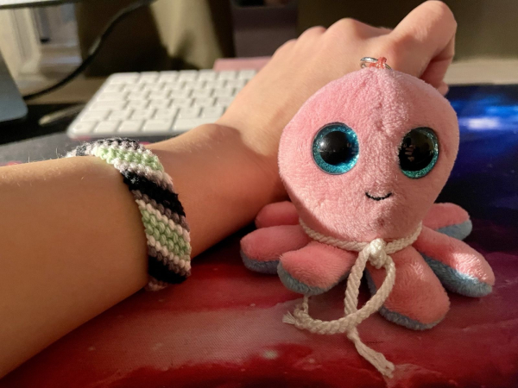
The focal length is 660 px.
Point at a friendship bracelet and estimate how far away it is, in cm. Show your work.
Pixel: (149, 207)
Edge pixels: (116, 138), (184, 279)
Size in pixels = sqrt((184 - 116)**2 + (279 - 138)**2) = 157 px
Physical size ~ 6.2 cm
Depth = focal length * physical size / size in pixels = 660 * 6.2 / 157 = 26.1 cm
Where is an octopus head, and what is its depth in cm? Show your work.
Pixel: (369, 154)
Edge pixels: (300, 211), (441, 96)
Size in pixels = sqrt((441 - 300)**2 + (211 - 96)**2) = 182 px
Physical size ~ 6.7 cm
Depth = focal length * physical size / size in pixels = 660 * 6.7 / 182 = 24.3 cm
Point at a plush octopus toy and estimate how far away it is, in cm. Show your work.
Pixel: (370, 206)
Edge pixels: (368, 66), (381, 372)
Size in pixels = sqrt((381 - 368)**2 + (372 - 66)**2) = 306 px
Physical size ~ 11.4 cm
Depth = focal length * physical size / size in pixels = 660 * 11.4 / 306 = 24.6 cm
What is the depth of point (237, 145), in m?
0.323
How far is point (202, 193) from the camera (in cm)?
29.1
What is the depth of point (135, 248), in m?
0.262
